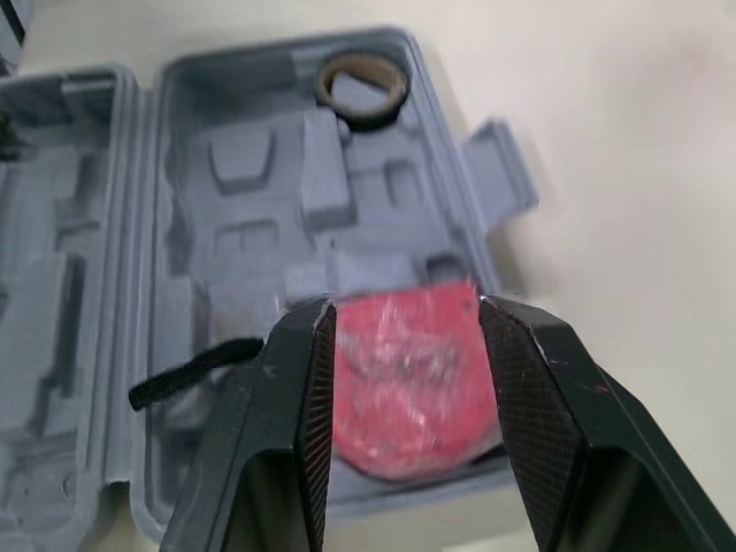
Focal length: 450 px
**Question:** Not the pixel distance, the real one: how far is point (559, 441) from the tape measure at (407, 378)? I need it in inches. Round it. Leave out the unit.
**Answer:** 3

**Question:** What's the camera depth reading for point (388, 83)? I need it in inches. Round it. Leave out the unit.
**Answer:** 8

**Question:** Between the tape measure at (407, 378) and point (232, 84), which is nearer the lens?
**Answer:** tape measure at (407, 378)

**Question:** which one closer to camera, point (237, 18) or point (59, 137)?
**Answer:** point (59, 137)

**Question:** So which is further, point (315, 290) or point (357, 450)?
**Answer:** point (315, 290)

